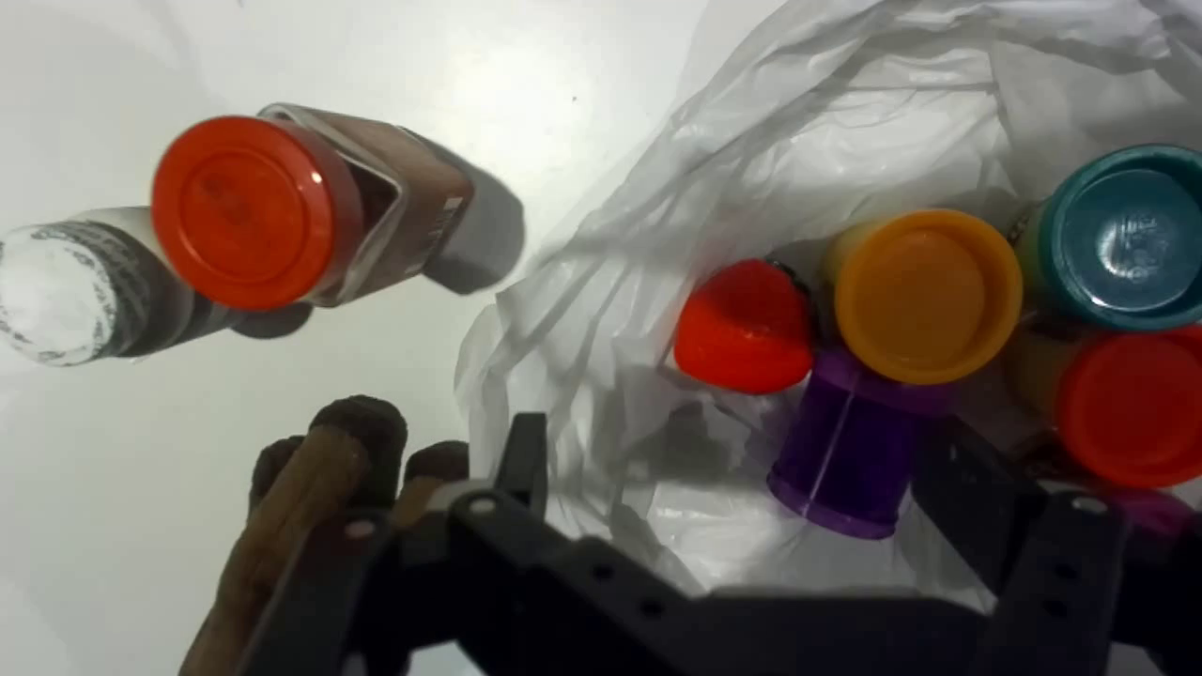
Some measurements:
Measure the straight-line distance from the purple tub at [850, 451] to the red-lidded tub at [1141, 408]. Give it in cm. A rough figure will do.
8
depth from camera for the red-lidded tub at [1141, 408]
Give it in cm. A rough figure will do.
21
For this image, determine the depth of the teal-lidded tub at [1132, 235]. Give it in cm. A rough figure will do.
19
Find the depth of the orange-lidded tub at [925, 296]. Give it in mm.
203
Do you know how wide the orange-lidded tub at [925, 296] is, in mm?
53
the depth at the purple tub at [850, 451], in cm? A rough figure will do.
23
